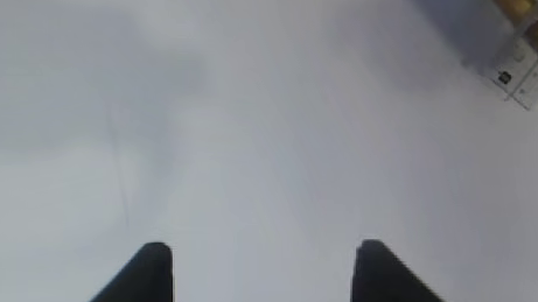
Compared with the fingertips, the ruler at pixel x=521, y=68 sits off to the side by 0.124 metres right.
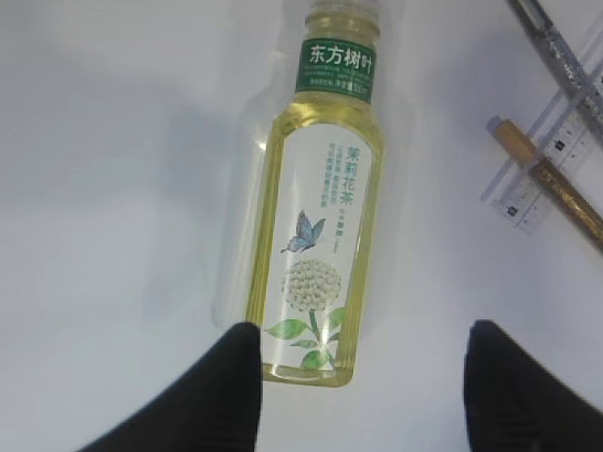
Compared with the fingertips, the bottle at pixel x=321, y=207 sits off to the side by 0.019 metres left.
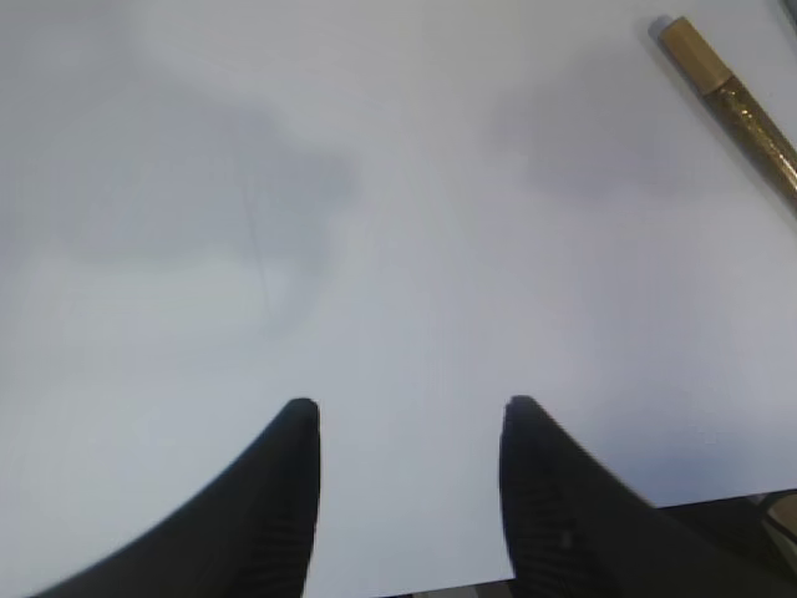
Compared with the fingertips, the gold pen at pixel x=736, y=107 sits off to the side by 0.132 metres right.
